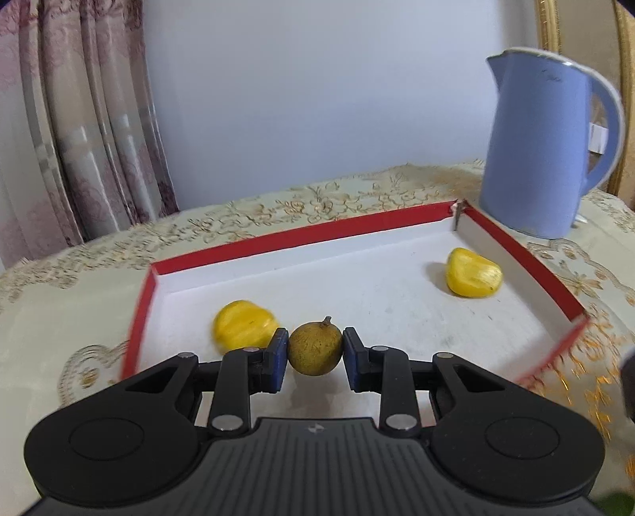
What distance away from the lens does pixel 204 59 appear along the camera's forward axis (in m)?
0.769

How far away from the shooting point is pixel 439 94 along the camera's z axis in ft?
2.462

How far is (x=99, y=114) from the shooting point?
0.556 meters

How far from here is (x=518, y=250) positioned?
21.8 cm

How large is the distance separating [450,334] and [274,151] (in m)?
0.902

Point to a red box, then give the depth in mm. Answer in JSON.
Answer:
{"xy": [302, 232], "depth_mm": 262}

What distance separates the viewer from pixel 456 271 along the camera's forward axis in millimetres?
216

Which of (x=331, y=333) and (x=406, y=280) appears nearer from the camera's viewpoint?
(x=331, y=333)

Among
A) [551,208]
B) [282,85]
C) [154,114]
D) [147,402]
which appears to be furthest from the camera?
[154,114]

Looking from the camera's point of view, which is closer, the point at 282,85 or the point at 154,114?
the point at 282,85

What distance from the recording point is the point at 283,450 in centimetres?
5.3

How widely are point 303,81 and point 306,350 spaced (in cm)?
90.1

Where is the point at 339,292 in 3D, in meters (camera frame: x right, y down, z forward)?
(0.019, 0.023, 0.236)

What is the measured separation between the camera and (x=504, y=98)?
0.265m

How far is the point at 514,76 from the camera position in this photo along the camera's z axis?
0.770ft

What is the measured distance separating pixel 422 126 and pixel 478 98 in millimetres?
218

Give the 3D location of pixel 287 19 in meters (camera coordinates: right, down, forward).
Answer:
(-0.086, -0.743, 0.671)

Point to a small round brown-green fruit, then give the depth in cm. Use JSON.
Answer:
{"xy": [316, 349], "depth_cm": 12.9}

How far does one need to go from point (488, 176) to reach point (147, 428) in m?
0.416
